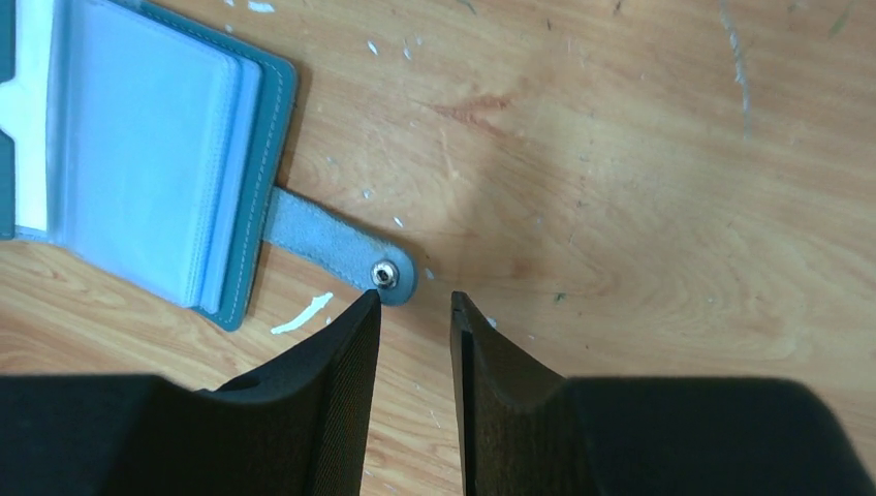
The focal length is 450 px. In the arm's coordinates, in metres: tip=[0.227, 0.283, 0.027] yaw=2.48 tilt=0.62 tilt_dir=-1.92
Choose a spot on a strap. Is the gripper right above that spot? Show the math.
Strap: at (360, 257)
Going straight down, the gripper lands at: (422, 293)
Gap right in the picture ≈ -0.021 m
Gap up in the picture ≈ 0.013 m
Picture right, in the arm's axes = (cos(yaw), sin(yaw)) = (cos(2.48), sin(2.48)) = (-0.789, 0.614)
Picture up, in the arm's axes = (-sin(yaw), cos(yaw)) = (-0.614, -0.789)
Move = gap right · picture right + gap up · picture up = -0.021 · (-0.789, 0.614) + 0.013 · (-0.614, -0.789) = (0.009, -0.023) m
Goal = tip + move = (0.227, 0.283) + (0.009, -0.023) = (0.236, 0.260) m
Length of the move = √(0.009² + (-0.023)²) = 0.025 m
Lined up (within 0.02 m)? 0.025 ≥ 0.02, so no
